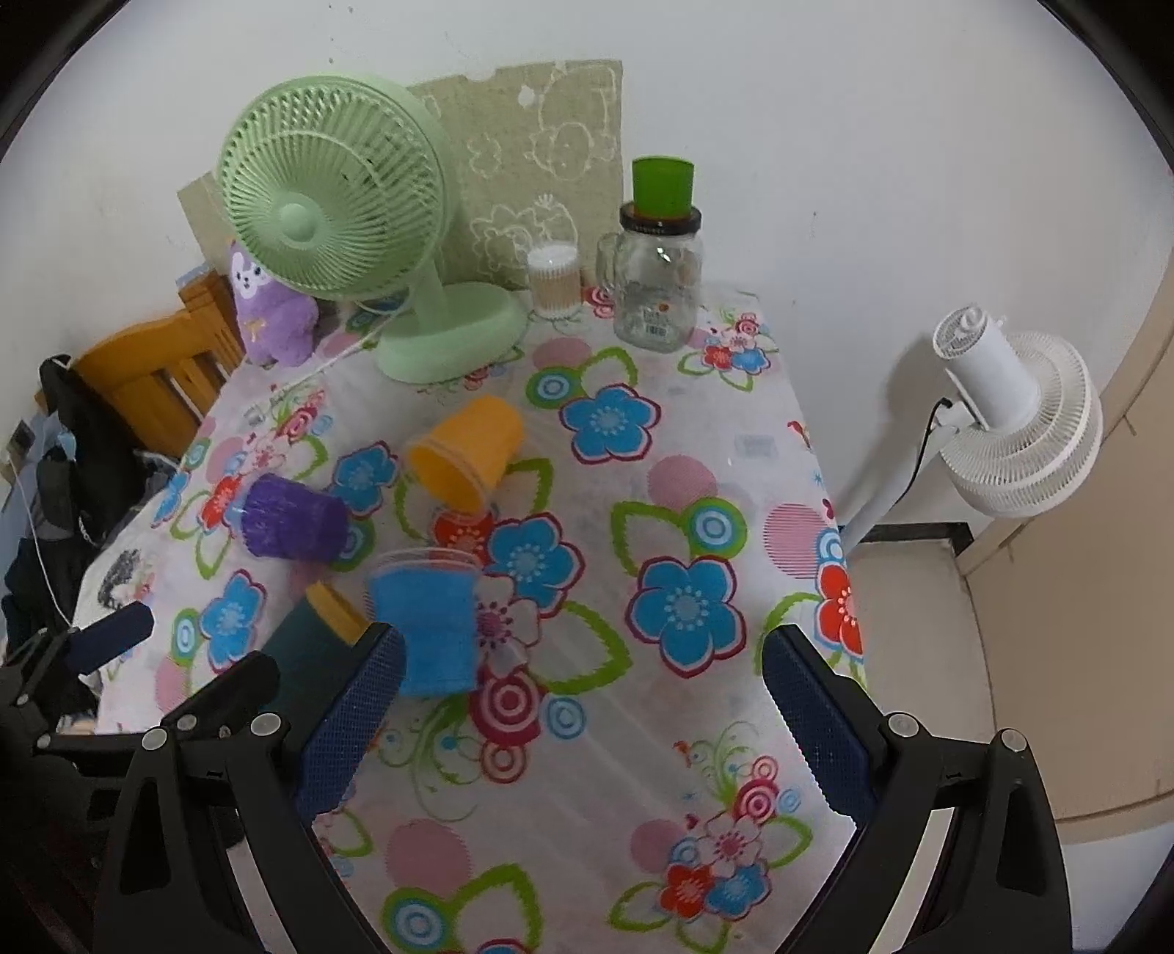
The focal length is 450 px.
Operator: If a robot that mixes up left and right were told to grab the one on the right in this view, which of the purple plush toy or the orange cup would it grab?
1. the purple plush toy 2. the orange cup
Robot: 1
Operator: If the image were flipped vertically, which would be further left, the purple plush toy or the orange cup?
1. the orange cup 2. the purple plush toy
Robot: 2
Operator: If something moved straight from the lens to each object at the same pace, which trip, to the orange cup or the purple plush toy, would be quicker?
1. the purple plush toy 2. the orange cup
Robot: 2
Operator: Rebuilding this photo as paper cutout layers, should the orange cup be placed in front of the purple plush toy?
1. yes 2. no
Robot: 1
